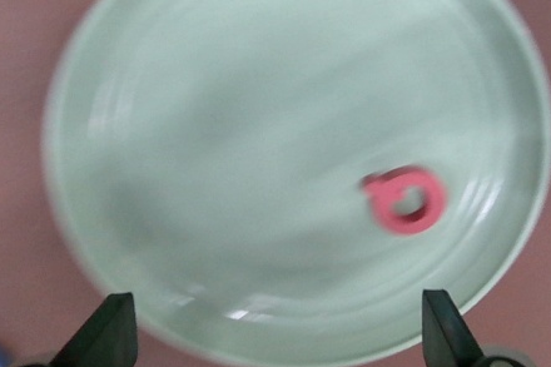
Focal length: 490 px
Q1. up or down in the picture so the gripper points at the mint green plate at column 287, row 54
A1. up

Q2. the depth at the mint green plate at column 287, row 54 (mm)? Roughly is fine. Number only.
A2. 197

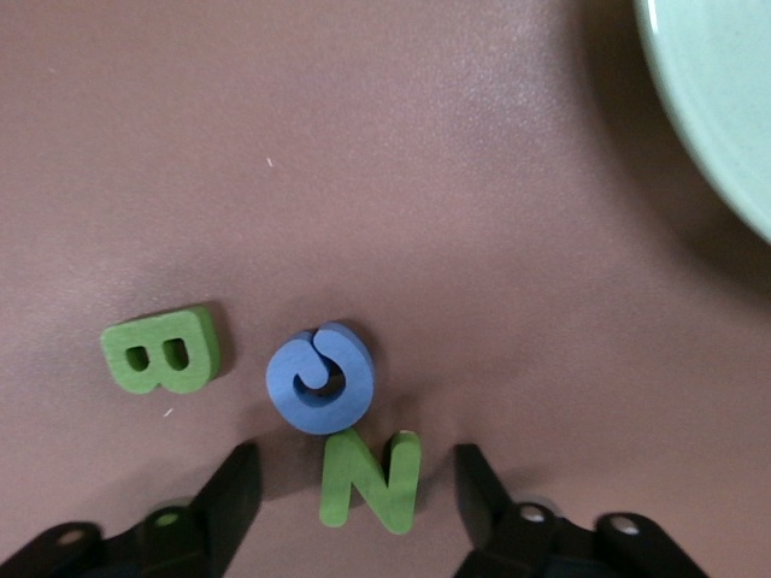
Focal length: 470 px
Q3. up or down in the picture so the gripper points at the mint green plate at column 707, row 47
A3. up

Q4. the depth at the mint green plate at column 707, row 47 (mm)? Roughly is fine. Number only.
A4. 117

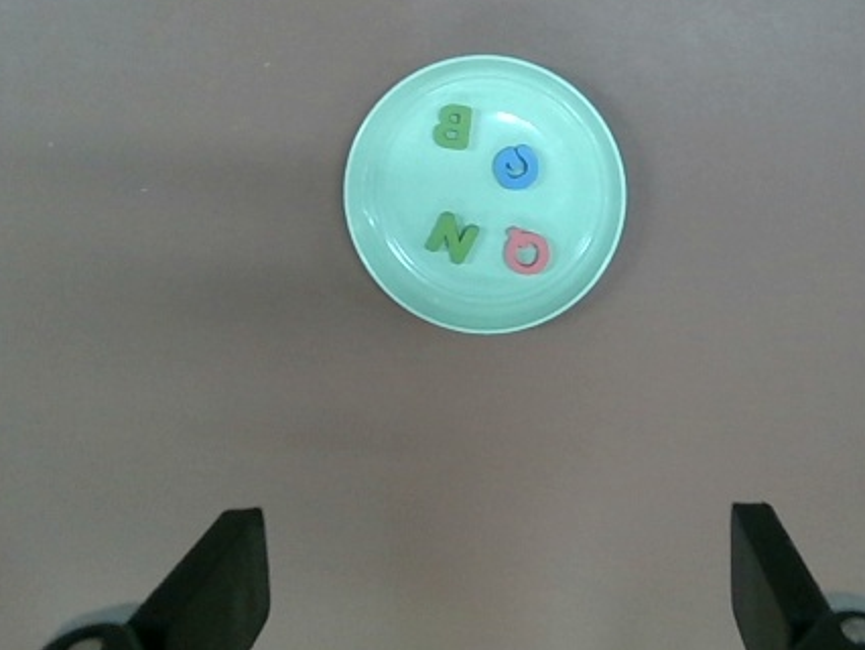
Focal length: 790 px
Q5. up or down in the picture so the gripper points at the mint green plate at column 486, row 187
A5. up

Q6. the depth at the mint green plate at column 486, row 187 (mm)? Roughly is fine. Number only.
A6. 574

